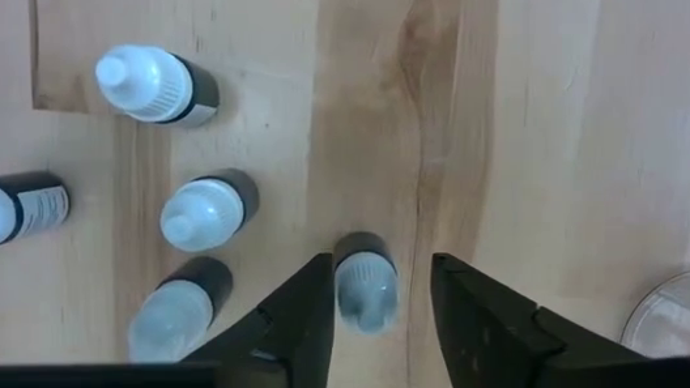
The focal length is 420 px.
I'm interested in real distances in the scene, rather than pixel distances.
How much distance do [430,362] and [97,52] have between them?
14.9 centimetres

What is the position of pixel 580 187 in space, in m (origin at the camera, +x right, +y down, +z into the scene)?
(0.079, -0.002, 0.140)

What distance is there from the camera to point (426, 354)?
0.480ft

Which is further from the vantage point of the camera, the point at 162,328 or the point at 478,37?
the point at 478,37

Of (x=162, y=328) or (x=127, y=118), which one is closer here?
(x=162, y=328)

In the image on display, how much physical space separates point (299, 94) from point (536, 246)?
0.09 meters

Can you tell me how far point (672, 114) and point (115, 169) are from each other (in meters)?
0.18

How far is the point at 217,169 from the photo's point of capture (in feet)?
0.45

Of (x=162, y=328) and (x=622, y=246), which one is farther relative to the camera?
(x=622, y=246)

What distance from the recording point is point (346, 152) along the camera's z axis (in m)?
0.14

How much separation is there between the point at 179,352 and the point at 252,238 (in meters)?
0.04

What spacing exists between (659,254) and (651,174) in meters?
0.03

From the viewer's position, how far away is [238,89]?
13.4 cm

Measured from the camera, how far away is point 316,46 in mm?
133

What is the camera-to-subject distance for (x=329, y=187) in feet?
0.45

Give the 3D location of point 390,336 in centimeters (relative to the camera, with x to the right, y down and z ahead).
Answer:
(1.6, 4.9, 14.5)

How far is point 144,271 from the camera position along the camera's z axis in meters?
0.14

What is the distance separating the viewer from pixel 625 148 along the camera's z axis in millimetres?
138

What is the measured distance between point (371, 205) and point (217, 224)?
0.179ft

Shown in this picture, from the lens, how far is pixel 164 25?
13.1 cm

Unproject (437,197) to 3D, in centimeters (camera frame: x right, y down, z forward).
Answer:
(3.0, 0.1, 13.9)
